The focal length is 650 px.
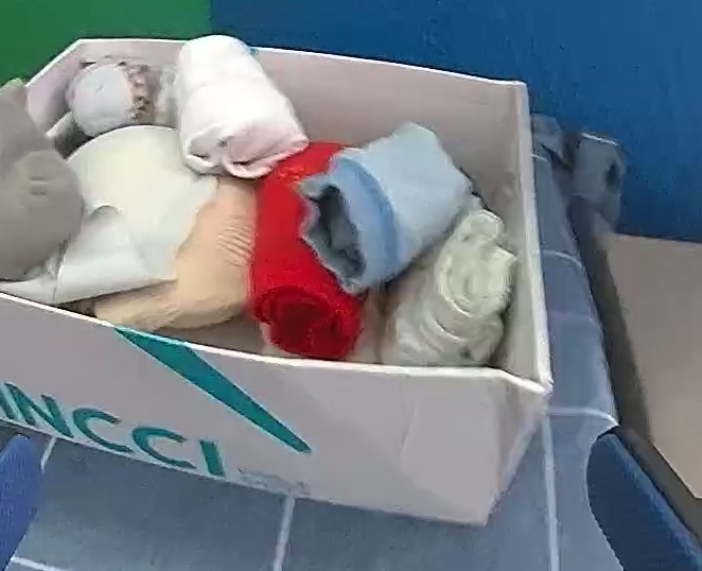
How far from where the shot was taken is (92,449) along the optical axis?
30.2cm

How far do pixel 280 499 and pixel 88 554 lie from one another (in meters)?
0.093

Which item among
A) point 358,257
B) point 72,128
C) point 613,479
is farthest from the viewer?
point 72,128

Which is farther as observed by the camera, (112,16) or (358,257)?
(112,16)

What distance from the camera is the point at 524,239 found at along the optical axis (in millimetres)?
284

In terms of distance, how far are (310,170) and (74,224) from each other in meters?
0.124

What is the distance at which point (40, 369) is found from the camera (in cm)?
26.1

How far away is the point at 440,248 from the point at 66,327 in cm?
16.4

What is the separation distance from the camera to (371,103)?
1.299 ft

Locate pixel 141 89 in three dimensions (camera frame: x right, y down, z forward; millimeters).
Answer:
(-125, -117, 367)

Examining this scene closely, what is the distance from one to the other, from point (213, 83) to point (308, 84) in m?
0.073

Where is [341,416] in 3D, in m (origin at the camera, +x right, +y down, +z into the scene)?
(-0.003, 0.048, 0.239)

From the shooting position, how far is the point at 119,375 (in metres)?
0.249

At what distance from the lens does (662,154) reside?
1.836 ft

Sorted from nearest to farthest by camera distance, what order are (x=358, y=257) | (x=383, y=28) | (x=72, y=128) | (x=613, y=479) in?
(x=613, y=479)
(x=358, y=257)
(x=72, y=128)
(x=383, y=28)

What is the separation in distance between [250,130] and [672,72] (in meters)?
0.394

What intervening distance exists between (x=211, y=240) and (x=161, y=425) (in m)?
0.101

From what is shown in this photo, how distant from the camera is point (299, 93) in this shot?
402mm

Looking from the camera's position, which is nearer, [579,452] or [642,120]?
[579,452]

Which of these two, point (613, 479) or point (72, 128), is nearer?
point (613, 479)

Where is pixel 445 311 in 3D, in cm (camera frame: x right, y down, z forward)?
(4.1, 1.1, 28.3)

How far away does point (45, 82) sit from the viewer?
371mm

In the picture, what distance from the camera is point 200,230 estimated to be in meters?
0.325
